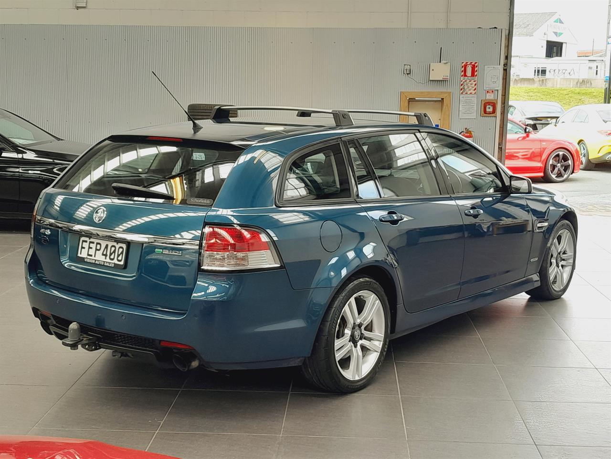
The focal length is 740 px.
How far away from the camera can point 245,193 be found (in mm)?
3459

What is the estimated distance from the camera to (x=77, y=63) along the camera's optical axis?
1042cm

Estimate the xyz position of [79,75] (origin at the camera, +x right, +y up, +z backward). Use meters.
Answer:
(-3.16, 2.16, -10.45)

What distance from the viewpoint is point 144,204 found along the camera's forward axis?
11.5 feet

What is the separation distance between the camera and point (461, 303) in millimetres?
4684

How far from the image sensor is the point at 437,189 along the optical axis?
4.50 metres

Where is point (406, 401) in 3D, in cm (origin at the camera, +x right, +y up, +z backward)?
(53, -89, -388)

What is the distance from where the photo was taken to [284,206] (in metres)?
3.56

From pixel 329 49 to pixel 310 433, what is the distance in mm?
7584

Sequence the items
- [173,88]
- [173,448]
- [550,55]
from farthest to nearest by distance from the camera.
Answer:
[550,55] > [173,88] > [173,448]

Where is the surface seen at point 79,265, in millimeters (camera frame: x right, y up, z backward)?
(-1098, -175, -3611)

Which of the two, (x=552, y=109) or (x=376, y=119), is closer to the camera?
(x=376, y=119)

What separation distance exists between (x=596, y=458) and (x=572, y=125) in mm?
15800

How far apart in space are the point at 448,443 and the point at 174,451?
1238 mm

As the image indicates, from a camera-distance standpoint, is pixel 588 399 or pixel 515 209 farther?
pixel 515 209

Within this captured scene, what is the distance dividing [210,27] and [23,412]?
7.57 metres

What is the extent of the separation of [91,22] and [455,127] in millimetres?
5262

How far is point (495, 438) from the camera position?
3.46 metres

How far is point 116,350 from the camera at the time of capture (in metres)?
3.59

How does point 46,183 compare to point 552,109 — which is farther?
point 552,109

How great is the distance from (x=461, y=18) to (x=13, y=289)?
6.91m

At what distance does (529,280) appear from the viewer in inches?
213

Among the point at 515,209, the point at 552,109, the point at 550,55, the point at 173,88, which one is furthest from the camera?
the point at 550,55
